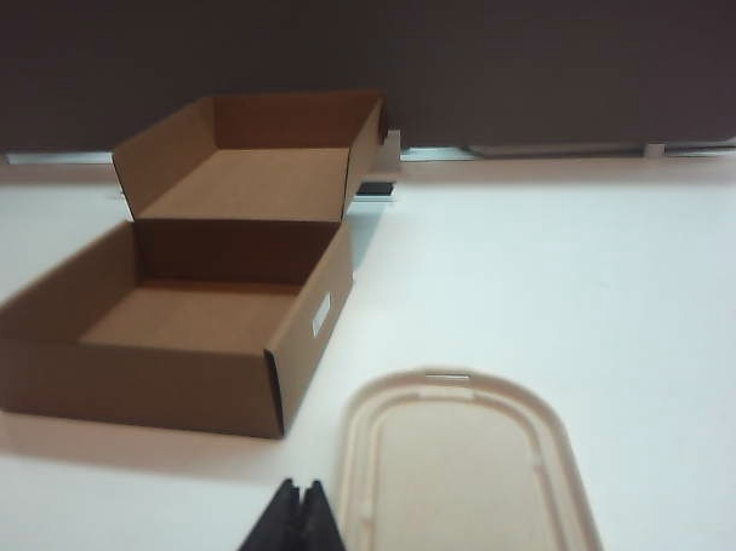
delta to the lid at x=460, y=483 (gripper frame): right: 61 millimeters / down: 158 millimeters / forward: 134 millimeters
